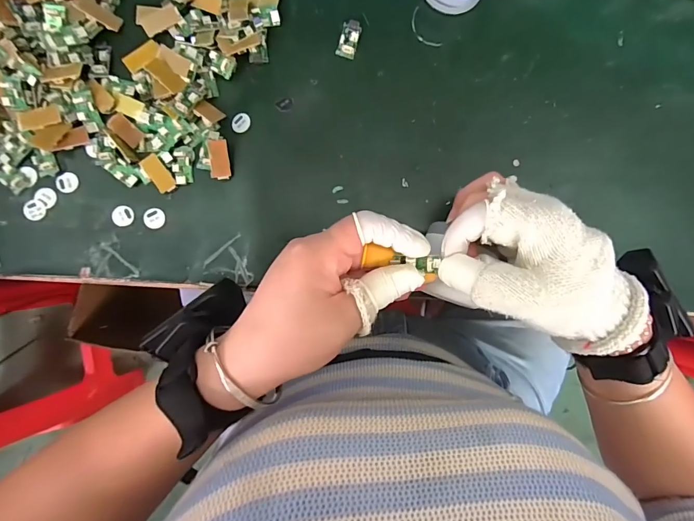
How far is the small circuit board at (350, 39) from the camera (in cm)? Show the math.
Opposite edges: (355, 19), (343, 58)
Physical size ≈ 3.5 cm
Apparent size = √((355 - 343)² + (58 - 19)²) = 41 px
Focal length ≈ 390 px
Distance = focal length · physical size / apparent size = 390 · 3.5 / 41 = 33.3 cm
